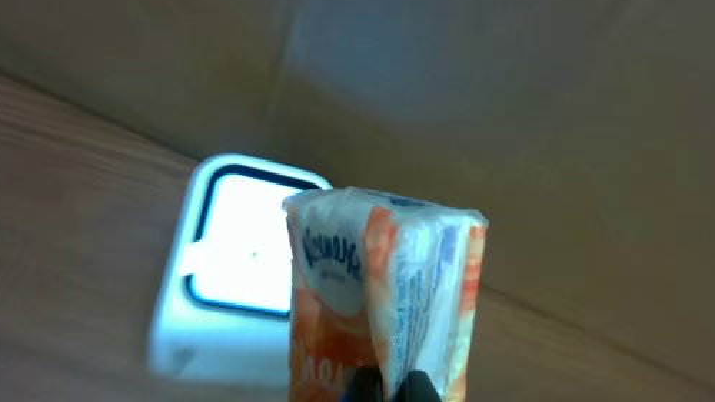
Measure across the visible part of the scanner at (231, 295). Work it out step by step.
Actual size: about 14.3 cm
Endpoints: (212, 382), (262, 158)
Size in pixels = sqrt((262 - 212)^2 + (382 - 158)^2) = 230 px
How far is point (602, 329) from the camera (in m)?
0.434
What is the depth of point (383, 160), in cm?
33.2
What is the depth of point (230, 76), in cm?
30.7
